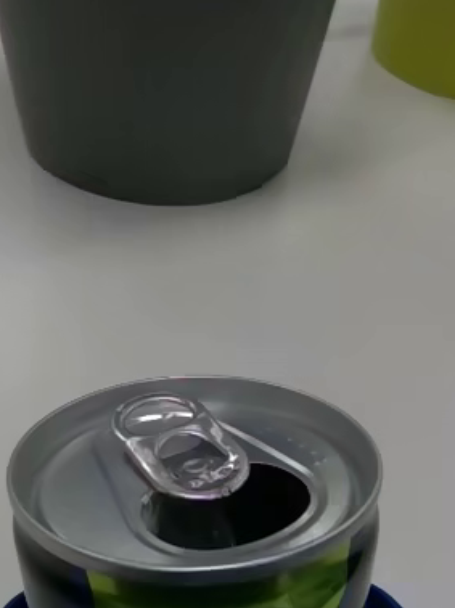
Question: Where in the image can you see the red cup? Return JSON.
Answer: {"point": null}

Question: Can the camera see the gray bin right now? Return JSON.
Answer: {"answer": true}

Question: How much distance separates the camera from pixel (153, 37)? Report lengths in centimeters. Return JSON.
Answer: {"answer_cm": 27.6}

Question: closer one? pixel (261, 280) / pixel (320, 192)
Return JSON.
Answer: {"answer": "pixel (261, 280)"}

